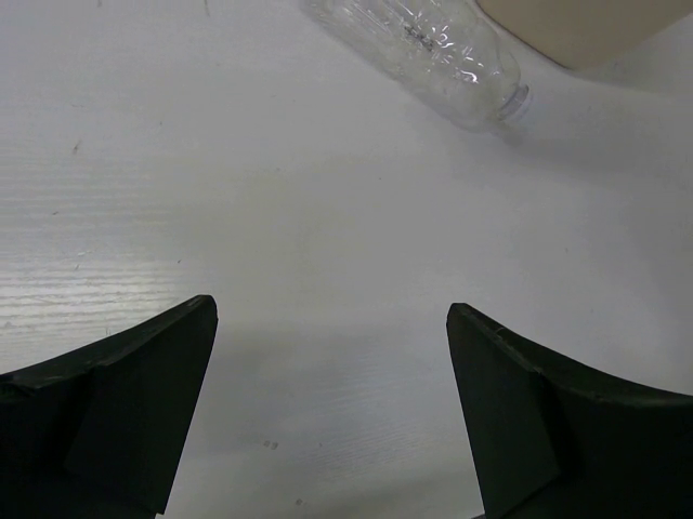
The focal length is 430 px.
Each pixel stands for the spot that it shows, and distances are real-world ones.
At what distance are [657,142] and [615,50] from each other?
140 mm

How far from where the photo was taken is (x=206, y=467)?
0.24m

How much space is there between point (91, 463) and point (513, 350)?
0.09 metres

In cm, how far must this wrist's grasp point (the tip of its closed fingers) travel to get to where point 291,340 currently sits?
13.3

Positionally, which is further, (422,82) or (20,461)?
(422,82)

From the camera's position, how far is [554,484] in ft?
0.24

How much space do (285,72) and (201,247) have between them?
0.14 m

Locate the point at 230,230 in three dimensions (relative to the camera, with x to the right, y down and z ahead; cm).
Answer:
(-7.4, -2.1, 27.0)

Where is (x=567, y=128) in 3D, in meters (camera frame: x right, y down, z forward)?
(0.218, -0.134, 0.416)

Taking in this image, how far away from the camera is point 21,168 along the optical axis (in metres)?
0.23

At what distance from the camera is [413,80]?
348 millimetres

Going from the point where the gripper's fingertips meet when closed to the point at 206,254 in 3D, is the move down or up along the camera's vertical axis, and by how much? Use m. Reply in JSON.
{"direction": "up", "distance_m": 0.022}

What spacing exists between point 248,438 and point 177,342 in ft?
0.53

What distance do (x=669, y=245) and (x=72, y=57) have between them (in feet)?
1.83

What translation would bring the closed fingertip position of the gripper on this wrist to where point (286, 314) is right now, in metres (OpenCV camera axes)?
(-0.033, 0.016, 0.126)

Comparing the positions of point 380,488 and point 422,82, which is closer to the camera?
point 380,488

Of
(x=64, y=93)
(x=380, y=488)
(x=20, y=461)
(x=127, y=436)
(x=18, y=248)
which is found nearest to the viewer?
(x=20, y=461)

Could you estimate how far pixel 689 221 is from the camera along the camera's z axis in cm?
47.3

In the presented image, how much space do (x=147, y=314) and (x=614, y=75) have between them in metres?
0.52

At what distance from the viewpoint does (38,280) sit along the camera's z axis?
0.741ft

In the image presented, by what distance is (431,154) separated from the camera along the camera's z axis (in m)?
0.34

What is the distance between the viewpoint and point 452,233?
13.33 inches

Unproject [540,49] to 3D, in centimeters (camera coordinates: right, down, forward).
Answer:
(18.9, -20.9, 40.9)

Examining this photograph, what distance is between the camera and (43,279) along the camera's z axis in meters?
0.23

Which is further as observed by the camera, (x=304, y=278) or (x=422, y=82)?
(x=422, y=82)

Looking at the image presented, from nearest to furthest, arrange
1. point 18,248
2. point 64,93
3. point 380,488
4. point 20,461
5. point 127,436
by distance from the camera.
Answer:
point 20,461 < point 127,436 < point 18,248 < point 64,93 < point 380,488

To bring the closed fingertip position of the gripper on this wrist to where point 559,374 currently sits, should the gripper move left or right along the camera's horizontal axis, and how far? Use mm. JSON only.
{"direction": "right", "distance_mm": 48}
